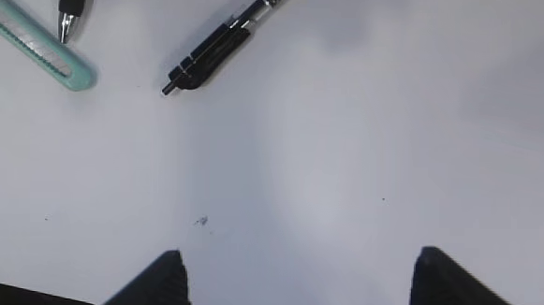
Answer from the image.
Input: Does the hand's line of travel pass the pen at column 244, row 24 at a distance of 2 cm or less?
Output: no
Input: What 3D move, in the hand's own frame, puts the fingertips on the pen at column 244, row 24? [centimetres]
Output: It's 2.5 cm left, 4.0 cm up and 15.6 cm forward.
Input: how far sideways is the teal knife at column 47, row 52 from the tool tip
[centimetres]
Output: 13.2 cm left, roughly.
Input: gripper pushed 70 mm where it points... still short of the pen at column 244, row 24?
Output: yes
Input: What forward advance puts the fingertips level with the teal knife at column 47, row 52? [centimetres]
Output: The teal knife at column 47, row 52: 15.7 cm.
